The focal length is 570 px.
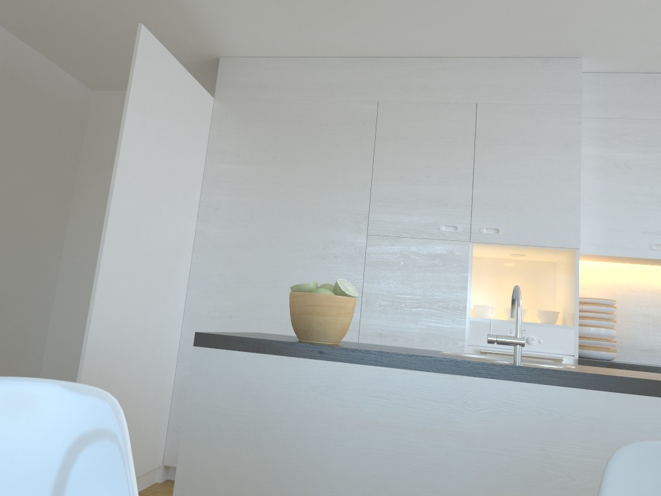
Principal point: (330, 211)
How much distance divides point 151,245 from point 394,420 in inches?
79.1

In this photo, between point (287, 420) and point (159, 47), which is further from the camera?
point (159, 47)

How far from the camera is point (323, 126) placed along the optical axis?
362 centimetres

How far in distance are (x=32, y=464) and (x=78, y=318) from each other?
12.9 feet

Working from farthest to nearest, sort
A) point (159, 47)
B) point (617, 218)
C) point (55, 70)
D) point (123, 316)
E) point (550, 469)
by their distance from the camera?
point (55, 70) → point (617, 218) → point (159, 47) → point (123, 316) → point (550, 469)

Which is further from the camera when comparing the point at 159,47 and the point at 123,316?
the point at 159,47

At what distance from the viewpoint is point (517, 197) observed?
331 cm

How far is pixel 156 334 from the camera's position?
321 centimetres

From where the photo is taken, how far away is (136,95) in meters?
2.87

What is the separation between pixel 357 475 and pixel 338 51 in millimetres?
2752

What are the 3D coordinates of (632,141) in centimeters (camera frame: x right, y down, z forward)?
(182, -42, 345)

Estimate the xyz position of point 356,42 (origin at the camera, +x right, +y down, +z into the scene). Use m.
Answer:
(0.16, -1.03, 3.50)

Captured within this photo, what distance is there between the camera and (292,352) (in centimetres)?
157

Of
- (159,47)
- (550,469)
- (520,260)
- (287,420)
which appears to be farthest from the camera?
(520,260)

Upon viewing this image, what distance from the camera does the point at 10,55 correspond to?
3820mm

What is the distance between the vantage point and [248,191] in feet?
11.9

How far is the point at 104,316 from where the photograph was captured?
2703 millimetres

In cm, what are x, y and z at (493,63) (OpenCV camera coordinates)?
(100, -91, 350)

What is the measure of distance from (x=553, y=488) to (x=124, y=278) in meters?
2.18

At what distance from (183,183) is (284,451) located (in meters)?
2.21

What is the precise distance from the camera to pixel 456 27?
321 centimetres

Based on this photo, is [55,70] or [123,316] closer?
[123,316]

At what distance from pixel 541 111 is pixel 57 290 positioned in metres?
3.70
